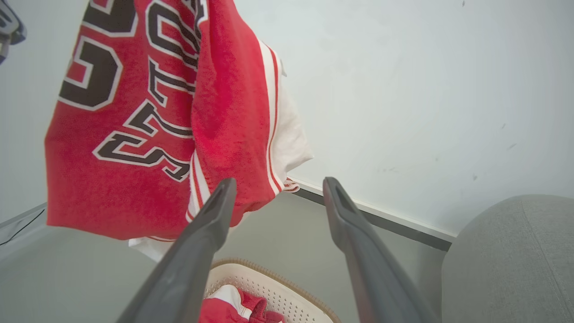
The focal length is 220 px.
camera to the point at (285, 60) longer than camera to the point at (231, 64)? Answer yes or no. yes
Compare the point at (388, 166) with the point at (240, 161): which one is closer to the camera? point at (240, 161)
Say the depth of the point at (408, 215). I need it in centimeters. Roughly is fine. 63
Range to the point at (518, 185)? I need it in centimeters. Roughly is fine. 46
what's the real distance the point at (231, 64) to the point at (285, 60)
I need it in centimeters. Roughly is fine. 51
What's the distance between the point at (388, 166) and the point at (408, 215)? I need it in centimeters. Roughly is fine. 17
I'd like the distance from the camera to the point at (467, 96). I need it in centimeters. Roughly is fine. 44
